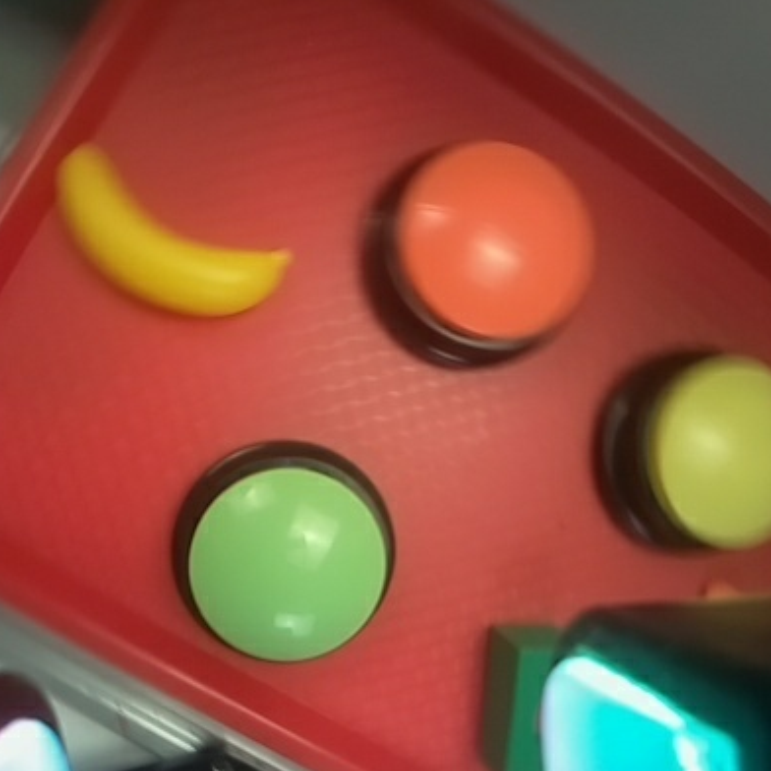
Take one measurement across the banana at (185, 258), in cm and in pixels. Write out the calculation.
True size: about 7.8 cm
Opposite edges: (58, 189), (260, 300)
Apparent size = sqrt((260 - 58)^2 + (300 - 189)^2) = 230 px
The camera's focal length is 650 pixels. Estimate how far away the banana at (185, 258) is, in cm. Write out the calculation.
Depth = focal length * true size / apparent size = 650 * 7.8 / 230 = 22.0 cm
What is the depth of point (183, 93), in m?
0.225
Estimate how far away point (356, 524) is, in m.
0.211
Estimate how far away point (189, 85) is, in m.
0.225
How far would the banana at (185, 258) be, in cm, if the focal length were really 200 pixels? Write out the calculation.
Depth = focal length * true size / apparent size = 200 * 7.8 / 230 = 6.8 cm
